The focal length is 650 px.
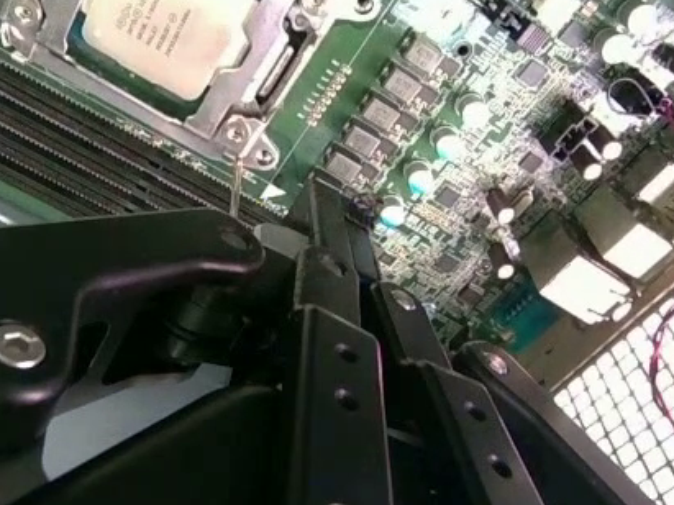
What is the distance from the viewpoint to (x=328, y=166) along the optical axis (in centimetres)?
20.5

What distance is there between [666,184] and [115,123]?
6.68 inches

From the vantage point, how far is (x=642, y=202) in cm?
20.4

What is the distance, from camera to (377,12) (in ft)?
0.608

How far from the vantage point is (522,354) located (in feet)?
0.780

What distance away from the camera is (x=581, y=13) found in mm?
188

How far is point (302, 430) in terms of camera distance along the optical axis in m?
0.074

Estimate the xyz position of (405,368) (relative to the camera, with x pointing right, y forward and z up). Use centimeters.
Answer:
(1.1, 10.4, -1.8)

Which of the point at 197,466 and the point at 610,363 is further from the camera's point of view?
the point at 610,363

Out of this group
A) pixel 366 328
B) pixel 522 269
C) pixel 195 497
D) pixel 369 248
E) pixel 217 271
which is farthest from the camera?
pixel 522 269

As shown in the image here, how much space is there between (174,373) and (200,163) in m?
0.118

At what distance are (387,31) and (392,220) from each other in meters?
0.059

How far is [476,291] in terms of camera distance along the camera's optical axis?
9.46 inches

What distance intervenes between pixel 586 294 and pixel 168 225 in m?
0.147

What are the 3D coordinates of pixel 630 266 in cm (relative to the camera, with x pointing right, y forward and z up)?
(8.7, 20.2, -0.4)

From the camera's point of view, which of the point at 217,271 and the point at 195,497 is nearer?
the point at 195,497

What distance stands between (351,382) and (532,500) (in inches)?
1.04

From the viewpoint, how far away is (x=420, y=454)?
0.299 feet

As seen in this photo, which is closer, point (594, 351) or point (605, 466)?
point (605, 466)

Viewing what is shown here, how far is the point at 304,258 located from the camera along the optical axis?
4.69 inches

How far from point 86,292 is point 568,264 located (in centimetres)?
15.7

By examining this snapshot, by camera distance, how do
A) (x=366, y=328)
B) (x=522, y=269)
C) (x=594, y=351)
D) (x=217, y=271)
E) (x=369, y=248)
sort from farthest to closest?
(x=522, y=269), (x=594, y=351), (x=369, y=248), (x=366, y=328), (x=217, y=271)

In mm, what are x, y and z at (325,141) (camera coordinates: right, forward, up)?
(-4, 208, 35)
